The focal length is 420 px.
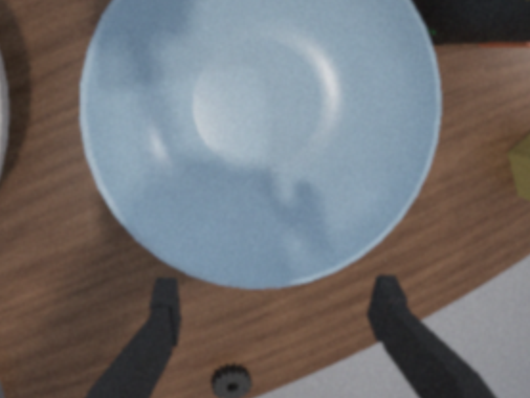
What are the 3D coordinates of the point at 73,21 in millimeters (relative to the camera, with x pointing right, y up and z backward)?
(-104, 99, -199)

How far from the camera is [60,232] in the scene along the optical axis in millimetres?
229

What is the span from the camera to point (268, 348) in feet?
0.948

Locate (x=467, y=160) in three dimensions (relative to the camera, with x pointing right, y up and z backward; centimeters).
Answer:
(15.3, 3.0, -28.9)

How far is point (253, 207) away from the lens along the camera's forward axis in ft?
0.802

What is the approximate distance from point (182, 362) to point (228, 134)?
0.531 ft

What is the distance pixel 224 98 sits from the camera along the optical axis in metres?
0.229

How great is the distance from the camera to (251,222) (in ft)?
0.790

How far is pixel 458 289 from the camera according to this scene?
12.69 inches

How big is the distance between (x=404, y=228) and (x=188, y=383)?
194mm

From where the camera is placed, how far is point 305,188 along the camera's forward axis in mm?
251

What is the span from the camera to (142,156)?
0.212m

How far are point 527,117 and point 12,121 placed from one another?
0.374 m
